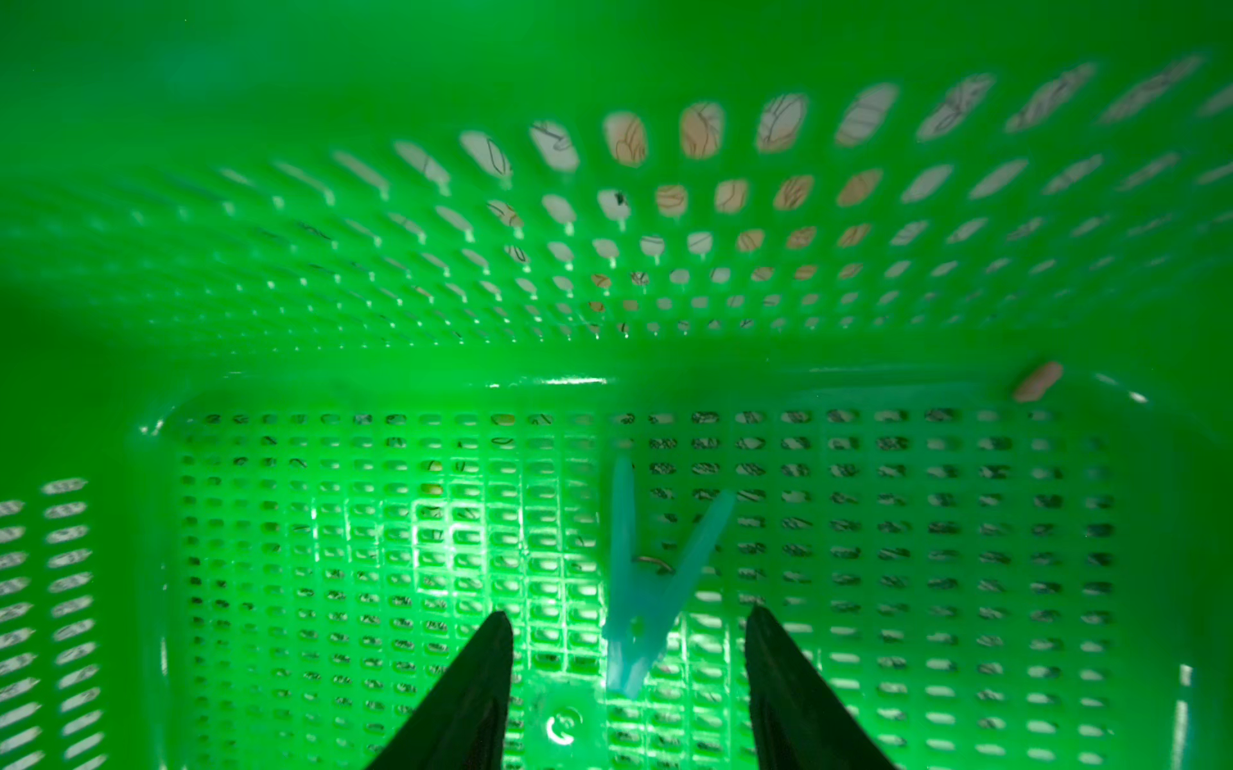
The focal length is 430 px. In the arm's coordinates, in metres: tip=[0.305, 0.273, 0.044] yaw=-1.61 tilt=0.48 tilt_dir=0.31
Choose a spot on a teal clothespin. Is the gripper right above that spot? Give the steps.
Teal clothespin: pixel (648, 595)
Where the gripper would land: (643, 572)
Gap right in the image ~ 0.002 m
Gap up in the image ~ -0.006 m
Image right, in the arm's axes = (cos(yaw), sin(yaw)) = (cos(-1.61), sin(-1.61)) = (-0.039, -0.999)
Image up, in the arm's axes = (-sin(yaw), cos(yaw)) = (0.999, -0.039)
Move = gap right * image right + gap up * image up = 0.002 * (-0.039, -0.999) + (-0.006) * (0.999, -0.039) = (-0.006, -0.002) m
Target = tip + move = (0.305, 0.273) + (-0.006, -0.002) = (0.299, 0.271) m
Length of the move = sqrt((-0.006)**2 + (-0.002)**2) = 0.006 m
Lined up (within 0.02 m)? 0.006 < 0.02, so yes
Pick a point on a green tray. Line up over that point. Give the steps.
Green tray: pixel (871, 206)
Where the gripper would land: (643, 572)
Gap right in the image ~ 0.042 m
Gap up in the image ~ 0.079 m
Image right, in the arm's axes = (cos(yaw), sin(yaw)) = (cos(-1.61), sin(-1.61)) = (-0.039, -0.999)
Image up, in the arm's axes = (-sin(yaw), cos(yaw)) = (0.999, -0.039)
Move = gap right * image right + gap up * image up = 0.042 * (-0.039, -0.999) + 0.079 * (0.999, -0.039) = (0.077, -0.045) m
Target = tip + move = (0.305, 0.273) + (0.077, -0.045) = (0.382, 0.228) m
Length of the move = sqrt(0.077**2 + (-0.045)**2) = 0.089 m
Lined up before the move (within 0.02 m)? 0.089 >= 0.02, so no
